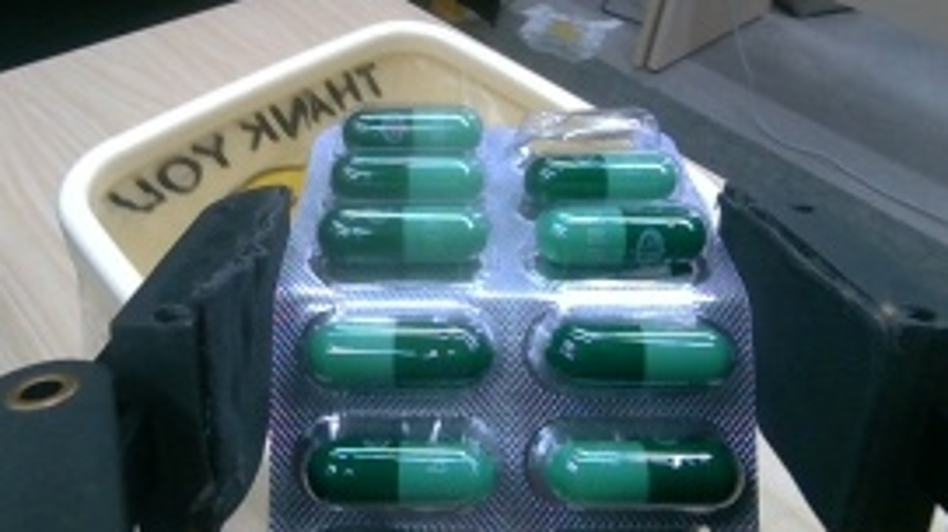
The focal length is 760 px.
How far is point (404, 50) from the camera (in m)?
0.297
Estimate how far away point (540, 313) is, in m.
0.079
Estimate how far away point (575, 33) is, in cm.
191.0
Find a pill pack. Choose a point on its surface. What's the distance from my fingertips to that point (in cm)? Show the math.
Where the fingertips would meet: pixel (492, 226), depth ≈ 11.2 cm
Pill pack: pixel (512, 460), depth ≈ 7.8 cm
Ahead = object depth − fingertip depth = 7.8 − 11.2 = -3.4 cm
Right of the fingertips ≈ -0.1 cm
Down from the fingertips ≈ 2.2 cm
Distance = √(ahead² + right² + down²) = √((-3.4)² + (-0.1)² + 2.2²) = 4.1 cm
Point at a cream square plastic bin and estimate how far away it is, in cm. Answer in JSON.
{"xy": [229, 141], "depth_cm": 26.6}
